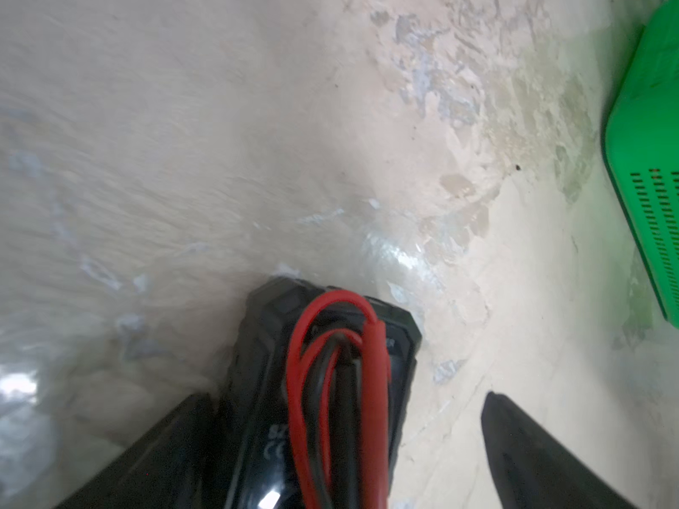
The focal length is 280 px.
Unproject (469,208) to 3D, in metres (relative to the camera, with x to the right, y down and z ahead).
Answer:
(0.073, -0.024, 0.157)

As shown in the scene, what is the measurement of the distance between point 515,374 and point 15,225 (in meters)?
0.243

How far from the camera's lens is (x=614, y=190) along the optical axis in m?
0.253

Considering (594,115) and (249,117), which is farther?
(594,115)

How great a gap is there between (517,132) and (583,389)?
0.212 m

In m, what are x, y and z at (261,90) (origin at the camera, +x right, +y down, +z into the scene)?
(-0.028, -0.055, 0.102)

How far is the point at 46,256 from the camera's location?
7.8 cm

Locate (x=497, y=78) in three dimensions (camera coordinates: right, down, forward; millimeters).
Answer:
(94, -98, 164)

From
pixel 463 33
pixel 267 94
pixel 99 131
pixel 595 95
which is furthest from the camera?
pixel 595 95

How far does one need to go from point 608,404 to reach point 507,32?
1.040 feet

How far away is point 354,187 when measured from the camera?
0.121 meters

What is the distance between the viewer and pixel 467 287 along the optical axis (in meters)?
0.160

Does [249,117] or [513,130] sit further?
[513,130]

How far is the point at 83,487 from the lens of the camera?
0.063m

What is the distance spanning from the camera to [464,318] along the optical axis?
16.0 cm

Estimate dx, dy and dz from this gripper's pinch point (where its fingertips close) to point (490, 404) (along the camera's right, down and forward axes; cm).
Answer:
(4.7, -0.2, -0.3)

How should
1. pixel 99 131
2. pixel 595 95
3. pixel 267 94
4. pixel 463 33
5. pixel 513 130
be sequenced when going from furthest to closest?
pixel 595 95 > pixel 513 130 > pixel 463 33 > pixel 267 94 > pixel 99 131

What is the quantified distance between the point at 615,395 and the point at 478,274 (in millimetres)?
248

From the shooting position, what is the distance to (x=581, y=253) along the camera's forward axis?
0.738 ft

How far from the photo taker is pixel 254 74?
0.100 m

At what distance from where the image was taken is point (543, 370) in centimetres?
20.4

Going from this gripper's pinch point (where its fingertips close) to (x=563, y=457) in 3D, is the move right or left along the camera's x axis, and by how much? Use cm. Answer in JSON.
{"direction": "right", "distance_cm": 5.0}

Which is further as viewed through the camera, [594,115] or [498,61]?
[594,115]

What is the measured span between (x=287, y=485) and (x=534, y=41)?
261 millimetres

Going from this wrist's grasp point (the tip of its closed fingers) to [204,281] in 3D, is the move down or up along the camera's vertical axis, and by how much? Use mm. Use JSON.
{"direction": "up", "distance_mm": 40}

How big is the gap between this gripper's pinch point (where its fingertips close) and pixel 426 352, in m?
0.065

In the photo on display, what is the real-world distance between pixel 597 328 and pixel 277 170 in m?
0.302
